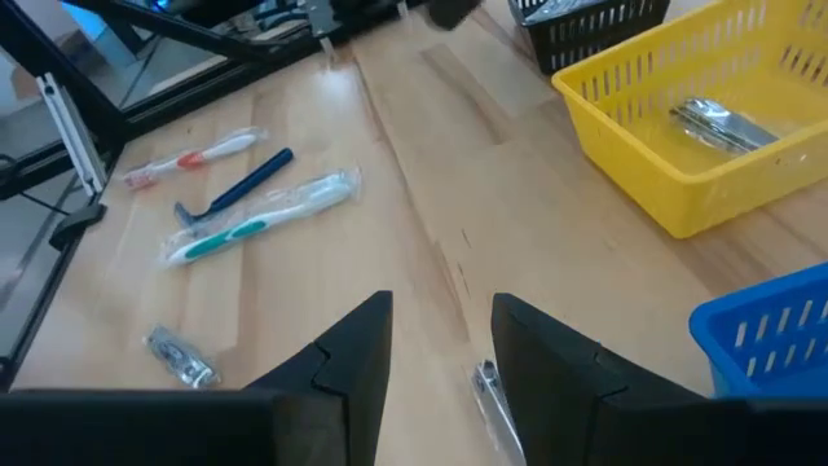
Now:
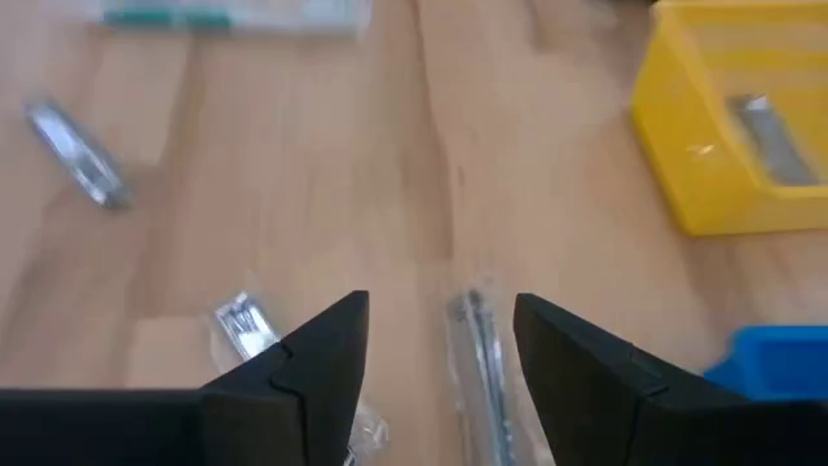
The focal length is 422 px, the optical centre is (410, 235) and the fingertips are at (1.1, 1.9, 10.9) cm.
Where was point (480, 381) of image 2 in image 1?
[515, 443]
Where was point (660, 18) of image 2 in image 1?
[559, 87]
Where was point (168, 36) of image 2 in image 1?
[228, 247]
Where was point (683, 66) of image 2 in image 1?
[590, 114]
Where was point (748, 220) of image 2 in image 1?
[707, 210]
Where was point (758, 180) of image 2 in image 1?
[676, 174]
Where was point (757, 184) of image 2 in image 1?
[675, 178]
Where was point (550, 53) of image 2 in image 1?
[507, 141]
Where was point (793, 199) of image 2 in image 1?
[715, 179]
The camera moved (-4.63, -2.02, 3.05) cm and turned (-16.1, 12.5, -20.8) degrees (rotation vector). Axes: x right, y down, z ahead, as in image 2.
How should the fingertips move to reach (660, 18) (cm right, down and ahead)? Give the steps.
Same point in image 1: (559, 87)
Lens distortion: small
With the camera's turn undone = (559, 87) rotated by (16.1, -12.5, 20.8) degrees = (541, 8)
Parallax in x = 541 − 660 = -119 px
Pixels from centre = 541 − 410 = 131 px
Depth = (focal length × move right − pixels from centre × move ahead) ÷ parallax = (422 × (-4.63) − 131 × 3.05) ÷ (-119) = (-1953.86 − 399.55) ÷ (-119) = -2353.41 ÷ (-119) = 19.8 cm
Right of the camera ≈ 11.9 cm
Down from the camera ≈ -10.4 cm
Offset = (right, down, depth) − fingertips = (11.9, -10.4, 19.8) − (1.1, 1.9, 10.9) = (10.8, -12.3, 8.9) cm
Between the fingers? no
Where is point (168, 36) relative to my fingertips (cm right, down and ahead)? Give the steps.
Same point in image 1: (228, 247)
Lens distortion: small
With the camera's turn undone = (228, 247) rotated by (16.1, -12.5, 20.8) degrees = (125, 23)
Parallax in x = 125 − 168 = -43 px
Pixels from centre = 125 − 410 = -285 px
Depth = (focal length × move right − pixels from centre × move ahead) ÷ parallax = (422 × (-4.63) − (-285) × 3.05) ÷ (-43) = (-1953.86 − (-869.25)) ÷ (-43) = -1084.61 ÷ (-43) = 25.2 cm
Right of the camera ≈ -14.7 cm
Down from the camera ≈ -12.0 cm
Offset = (right, down, depth) − fingertips = (-14.7, -12.0, 25.2) − (1.1, 1.9, 10.9) = (-15.8, -13.9, 14.3) cm
Between the fingers? no
